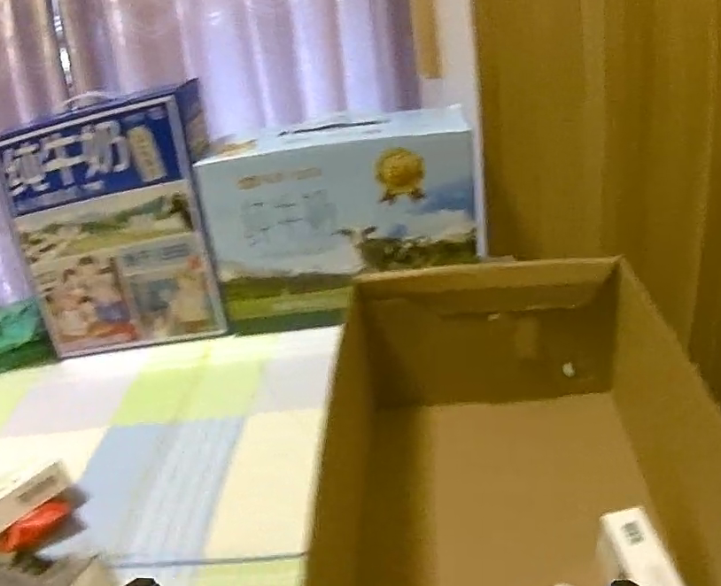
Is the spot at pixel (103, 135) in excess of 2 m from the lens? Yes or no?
no
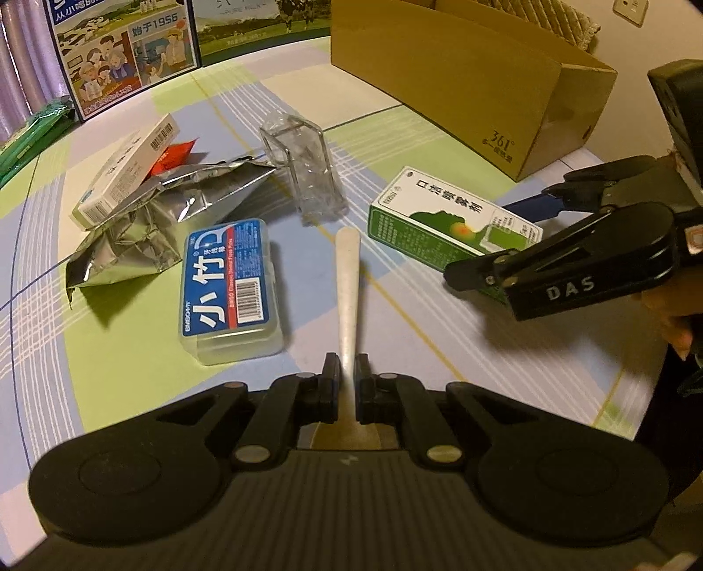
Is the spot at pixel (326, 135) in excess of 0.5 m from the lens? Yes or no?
no
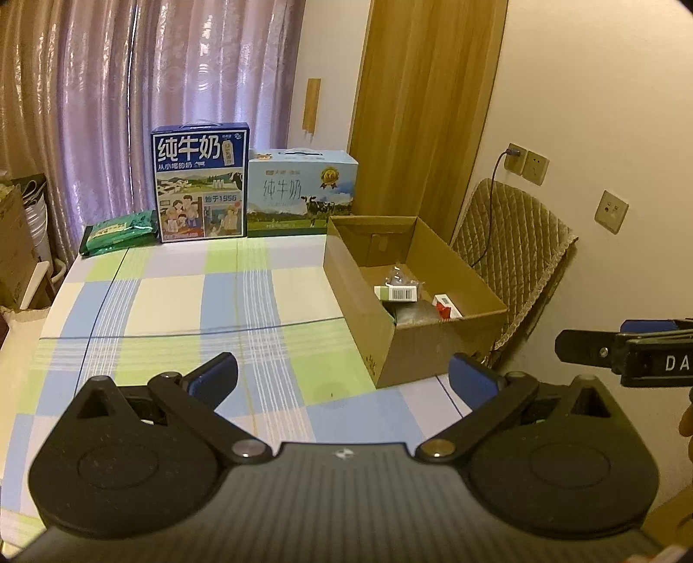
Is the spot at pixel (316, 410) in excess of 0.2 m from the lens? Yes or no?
yes
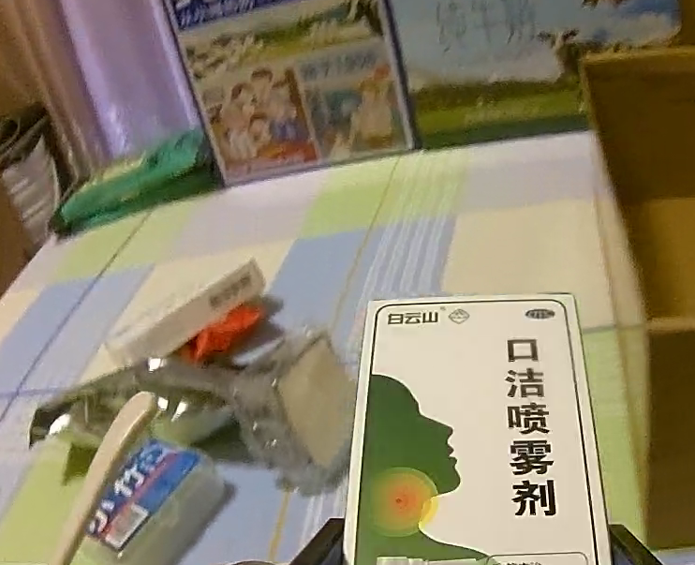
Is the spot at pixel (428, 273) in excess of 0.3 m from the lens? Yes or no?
yes
